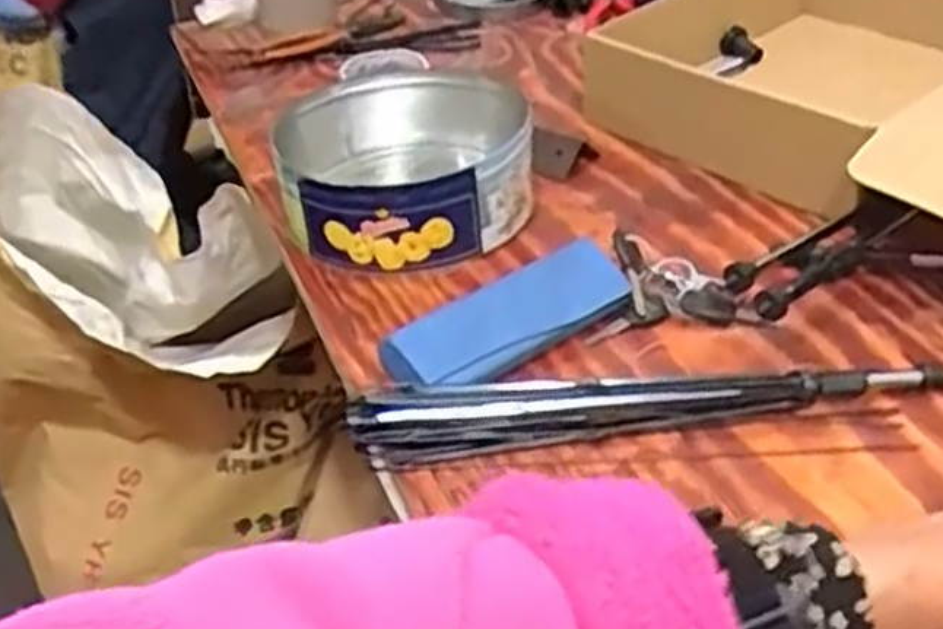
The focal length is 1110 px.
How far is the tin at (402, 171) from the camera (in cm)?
84.3
